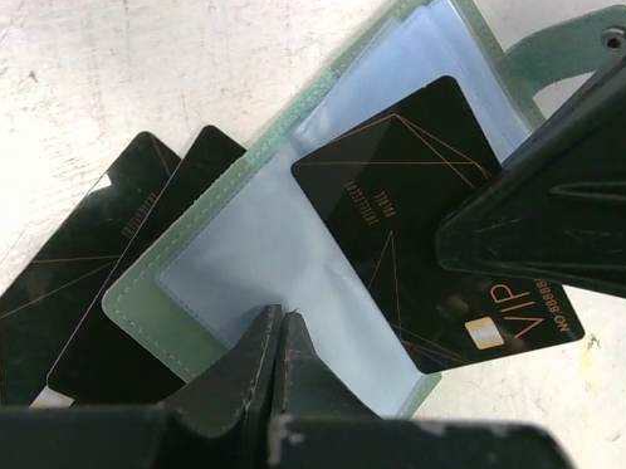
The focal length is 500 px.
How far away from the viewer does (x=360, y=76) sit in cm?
16.9

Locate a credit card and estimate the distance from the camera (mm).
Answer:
(401, 209), 144 mm

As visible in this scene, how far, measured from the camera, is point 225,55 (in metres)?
0.152

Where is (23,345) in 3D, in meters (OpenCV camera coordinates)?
(-0.077, 0.029, 0.126)

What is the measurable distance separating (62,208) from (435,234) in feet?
0.336

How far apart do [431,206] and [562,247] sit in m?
0.035

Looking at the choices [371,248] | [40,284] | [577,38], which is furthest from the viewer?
[577,38]

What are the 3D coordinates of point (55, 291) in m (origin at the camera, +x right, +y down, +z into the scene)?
(-0.069, 0.015, 0.130)

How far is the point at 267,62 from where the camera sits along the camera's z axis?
6.18 inches

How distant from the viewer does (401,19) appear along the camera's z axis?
17.7cm

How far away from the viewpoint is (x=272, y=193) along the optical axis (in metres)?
0.153

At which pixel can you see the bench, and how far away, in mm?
[24,58], 128 mm

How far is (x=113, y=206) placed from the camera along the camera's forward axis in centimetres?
13.7

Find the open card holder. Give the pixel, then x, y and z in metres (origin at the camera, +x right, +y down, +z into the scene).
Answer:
(263,234), at (-0.015, 0.000, 0.152)

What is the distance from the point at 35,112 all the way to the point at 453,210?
0.115 metres

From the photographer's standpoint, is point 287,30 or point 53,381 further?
point 287,30

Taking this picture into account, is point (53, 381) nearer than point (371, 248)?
Yes

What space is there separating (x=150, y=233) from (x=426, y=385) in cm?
11.1

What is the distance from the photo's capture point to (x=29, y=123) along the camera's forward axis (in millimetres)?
129

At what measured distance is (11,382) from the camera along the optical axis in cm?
12.5
